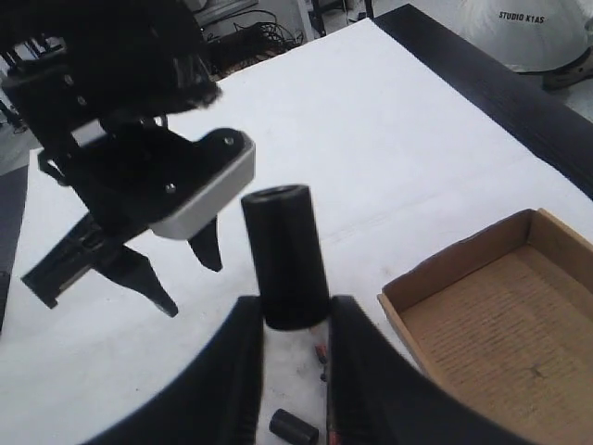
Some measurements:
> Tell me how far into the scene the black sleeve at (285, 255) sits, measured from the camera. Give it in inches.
4.4 inches.
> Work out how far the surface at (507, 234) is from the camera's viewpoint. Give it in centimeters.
38.2 centimeters.
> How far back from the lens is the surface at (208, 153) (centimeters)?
24.0 centimeters.
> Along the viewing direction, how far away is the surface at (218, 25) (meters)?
2.758 meters.
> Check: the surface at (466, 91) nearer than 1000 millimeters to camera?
Yes.
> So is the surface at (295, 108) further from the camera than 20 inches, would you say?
Yes.
